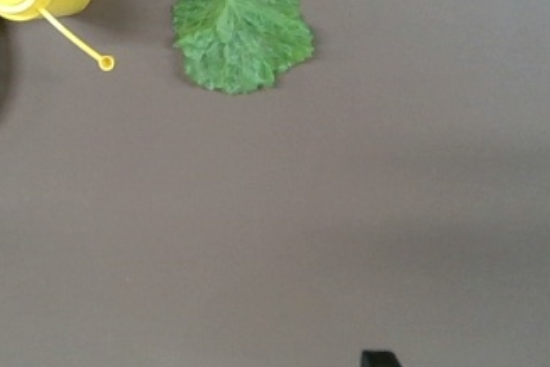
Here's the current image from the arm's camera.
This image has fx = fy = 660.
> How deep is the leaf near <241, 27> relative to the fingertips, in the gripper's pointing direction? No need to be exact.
About 39 cm, forward only.
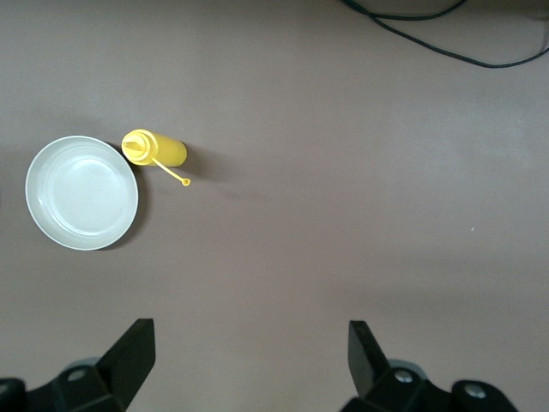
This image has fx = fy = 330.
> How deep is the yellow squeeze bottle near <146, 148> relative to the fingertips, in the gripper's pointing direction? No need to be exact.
About 28 cm, forward only.
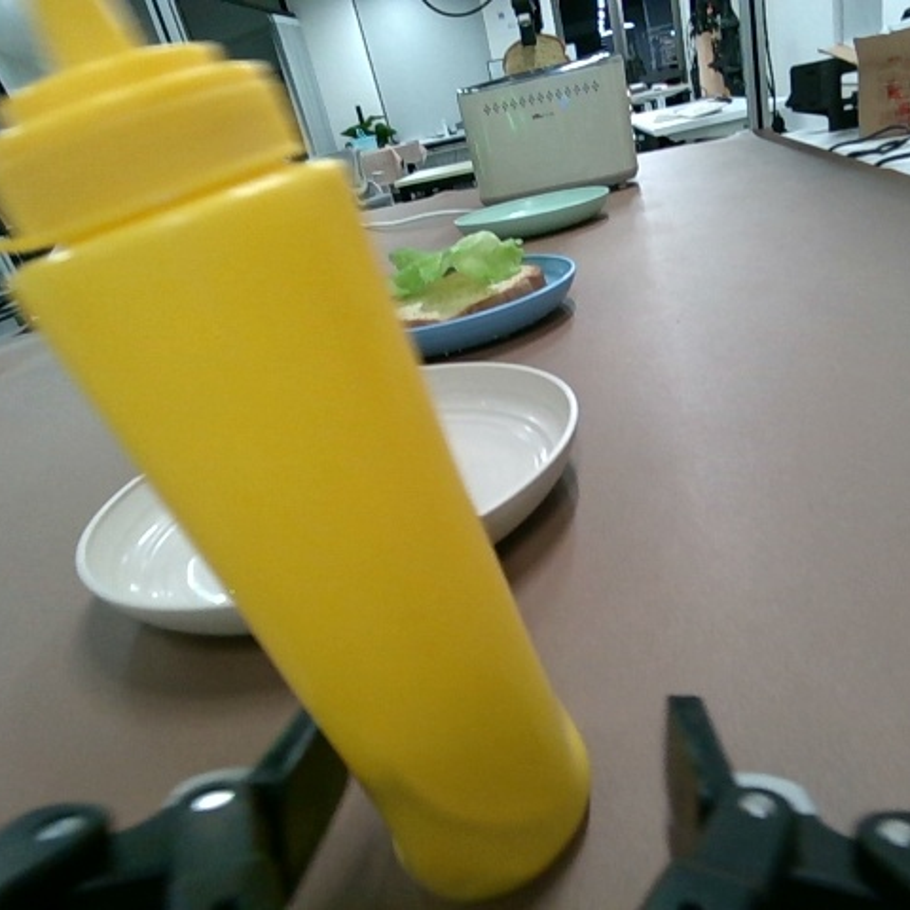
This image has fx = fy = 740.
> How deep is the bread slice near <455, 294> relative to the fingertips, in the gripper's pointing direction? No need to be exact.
About 39 cm, forward only.
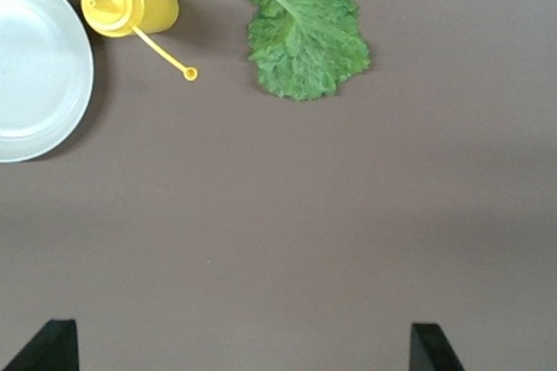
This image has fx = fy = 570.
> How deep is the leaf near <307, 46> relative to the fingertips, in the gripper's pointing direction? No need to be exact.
About 40 cm, forward only.
